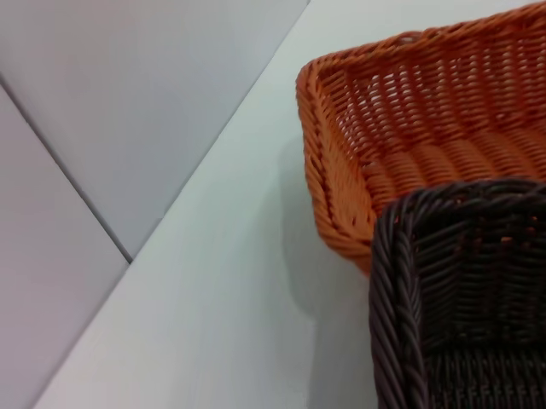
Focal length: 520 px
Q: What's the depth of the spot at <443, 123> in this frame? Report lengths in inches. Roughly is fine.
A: 18 in
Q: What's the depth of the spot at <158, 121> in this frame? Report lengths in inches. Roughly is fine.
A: 19 in
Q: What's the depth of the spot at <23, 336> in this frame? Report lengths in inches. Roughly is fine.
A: 15 in
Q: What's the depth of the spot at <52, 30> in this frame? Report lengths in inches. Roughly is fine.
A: 14 in
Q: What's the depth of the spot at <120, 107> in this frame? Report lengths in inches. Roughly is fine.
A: 17 in
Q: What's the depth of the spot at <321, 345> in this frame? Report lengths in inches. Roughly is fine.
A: 15 in
